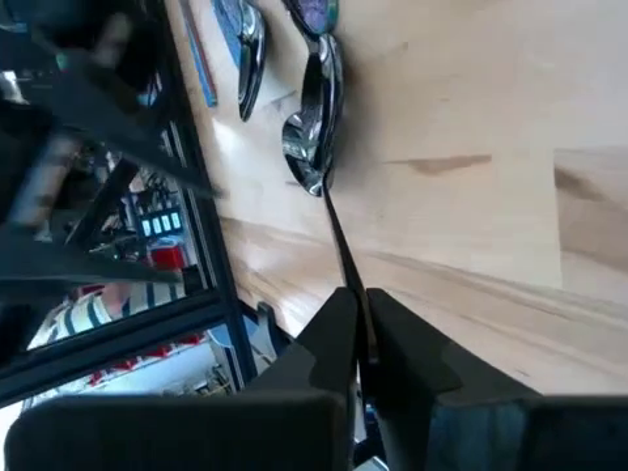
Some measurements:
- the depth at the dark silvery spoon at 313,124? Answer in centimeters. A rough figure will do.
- approximately 20 centimeters
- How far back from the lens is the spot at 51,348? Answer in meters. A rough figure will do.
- approximately 0.40 meters
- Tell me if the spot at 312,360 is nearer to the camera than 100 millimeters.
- yes
